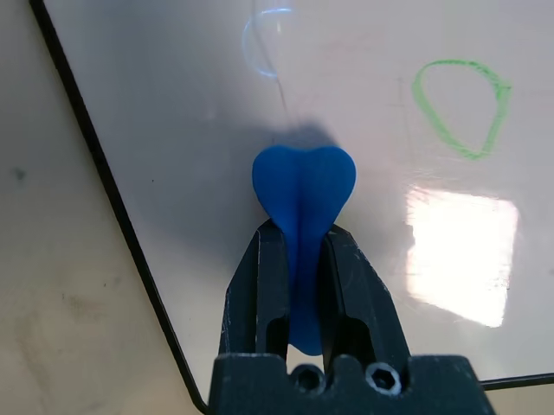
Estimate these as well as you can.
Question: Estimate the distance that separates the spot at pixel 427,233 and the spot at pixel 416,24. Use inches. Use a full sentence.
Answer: A string stretched from the spot at pixel 427,233 to the spot at pixel 416,24 would measure 2.9 inches.

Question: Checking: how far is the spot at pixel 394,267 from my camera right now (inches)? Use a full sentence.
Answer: Seen from the camera, the spot at pixel 394,267 lies at a depth of 5.4 inches.

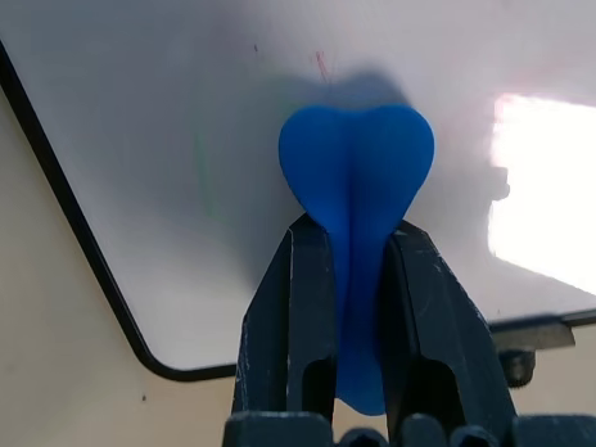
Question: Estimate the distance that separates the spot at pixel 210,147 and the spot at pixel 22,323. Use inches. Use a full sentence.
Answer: A string stretched from the spot at pixel 210,147 to the spot at pixel 22,323 would measure 2.7 inches.

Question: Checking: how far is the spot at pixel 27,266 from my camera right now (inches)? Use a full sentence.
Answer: Seen from the camera, the spot at pixel 27,266 lies at a depth of 5.3 inches.

